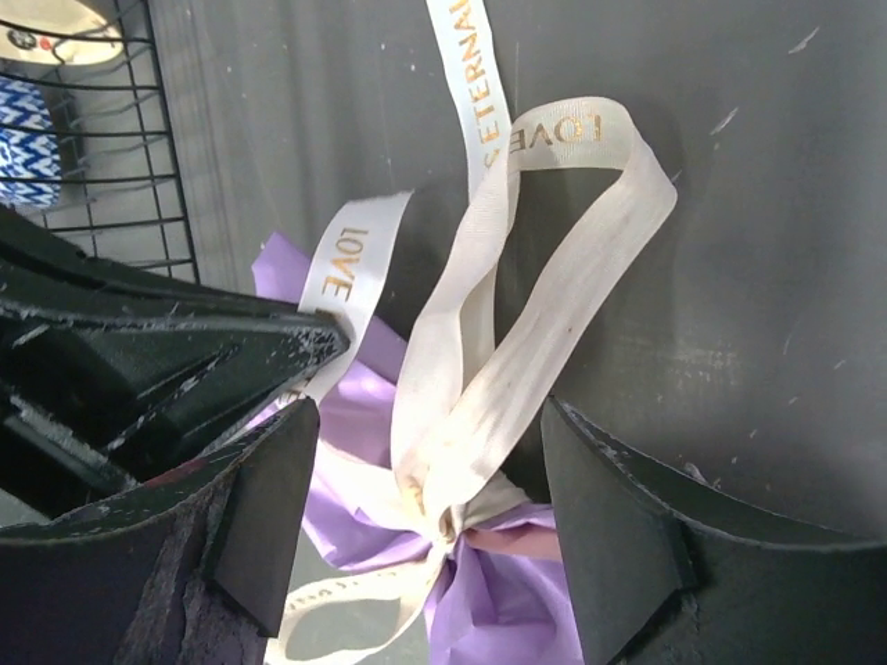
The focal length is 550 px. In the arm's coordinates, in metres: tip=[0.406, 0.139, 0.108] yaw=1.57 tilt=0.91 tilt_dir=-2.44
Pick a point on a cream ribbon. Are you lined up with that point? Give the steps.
Cream ribbon: pixel (469, 395)
Going straight down, the gripper lands at: (509, 378)
Gap right in the picture ≈ -0.009 m
Gap up in the picture ≈ -0.005 m
Picture right, in the arm's axes = (cos(yaw), sin(yaw)) = (cos(1.57), sin(1.57)) = (0.001, 1.000)
Picture up, in the arm's axes = (-sin(yaw), cos(yaw)) = (-1.000, 0.001)
Move = gap right × picture right + gap up × picture up = -0.009 × (0.001, 1.000) + (-0.005) × (-1.000, 0.001) = (0.005, -0.009) m
New position = tip + move = (0.406, 0.139) + (0.005, -0.009) = (0.411, 0.130) m
Length of the move = √(0.005² + (-0.009)²) = 0.010 m
Lined up (within 0.02 m)? 0.010 < 0.02, so yes
